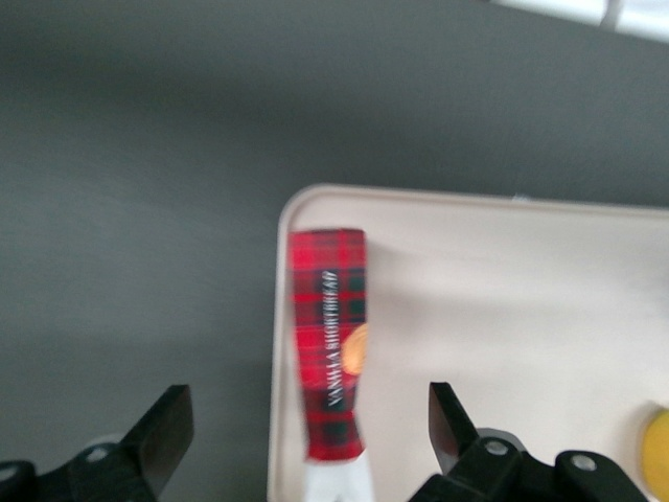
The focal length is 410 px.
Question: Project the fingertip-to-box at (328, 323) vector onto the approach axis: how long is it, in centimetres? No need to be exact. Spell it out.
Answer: four centimetres

